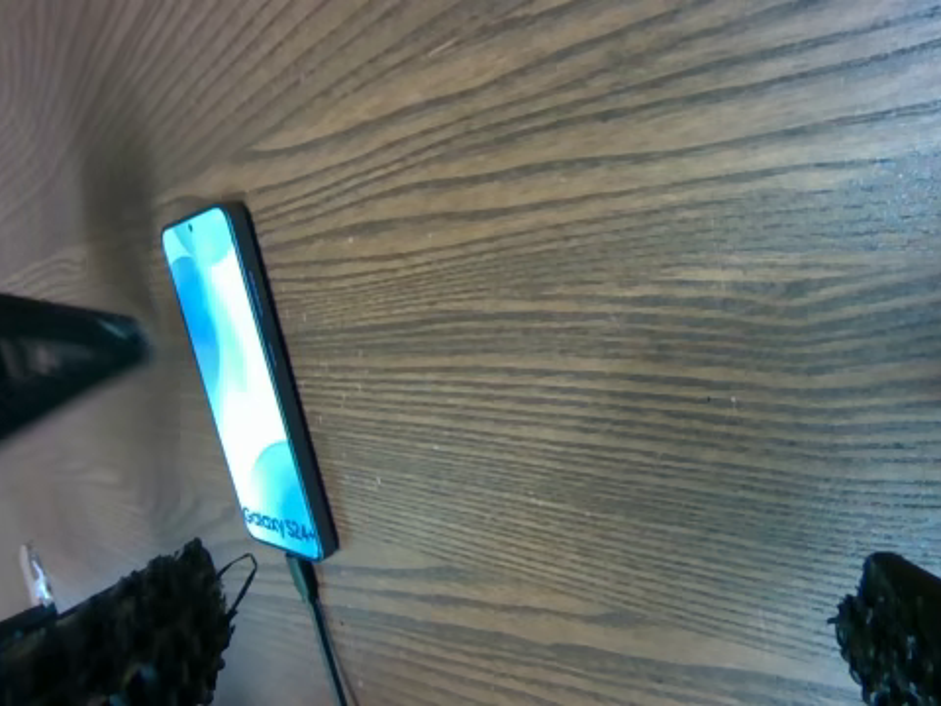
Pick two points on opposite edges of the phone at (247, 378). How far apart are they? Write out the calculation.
Physical size ≈ 15.4 cm
Opposite edges: (201, 213), (296, 553)
Size in pixels = √((296 − 201)² + (553 − 213)²) = 353 px
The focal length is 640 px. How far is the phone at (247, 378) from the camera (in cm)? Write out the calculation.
Distance = focal length × physical size / size in pixels = 640 × 15.4 / 353 = 27.9 cm
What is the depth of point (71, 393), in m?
0.24
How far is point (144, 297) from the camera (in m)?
0.35
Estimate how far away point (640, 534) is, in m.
0.17
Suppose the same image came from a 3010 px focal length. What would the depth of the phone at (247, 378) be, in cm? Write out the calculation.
Distance = focal length × physical size / size in pixels = 3010 × 15.4 / 353 = 131.3 cm
